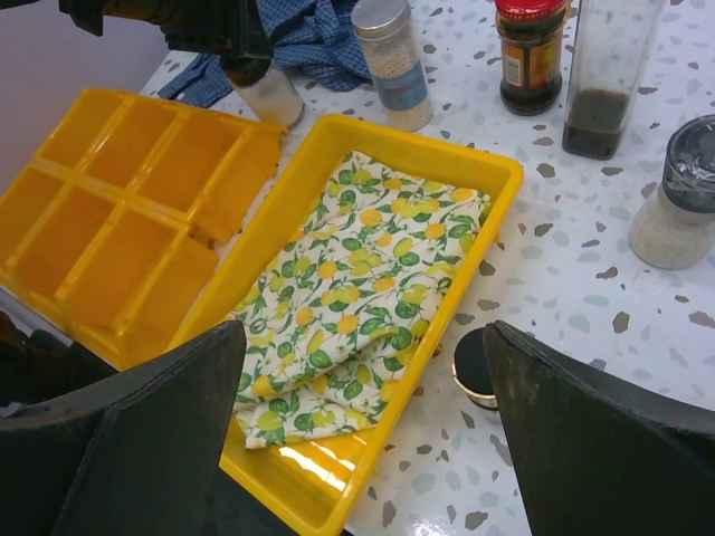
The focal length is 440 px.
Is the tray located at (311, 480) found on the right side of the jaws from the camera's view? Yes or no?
No.
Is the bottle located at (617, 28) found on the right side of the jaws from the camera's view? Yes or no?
Yes.
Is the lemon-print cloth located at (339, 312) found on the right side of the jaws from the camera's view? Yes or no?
No.
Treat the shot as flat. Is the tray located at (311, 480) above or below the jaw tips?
Below.
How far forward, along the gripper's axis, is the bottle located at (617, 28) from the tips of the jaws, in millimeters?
Around 266 millimeters.
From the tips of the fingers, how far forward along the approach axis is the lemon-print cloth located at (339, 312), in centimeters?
Around 15.5 centimeters.
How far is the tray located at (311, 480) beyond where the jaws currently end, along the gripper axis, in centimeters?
Around 3.2 centimeters.
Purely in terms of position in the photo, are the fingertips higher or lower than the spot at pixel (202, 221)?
Lower.
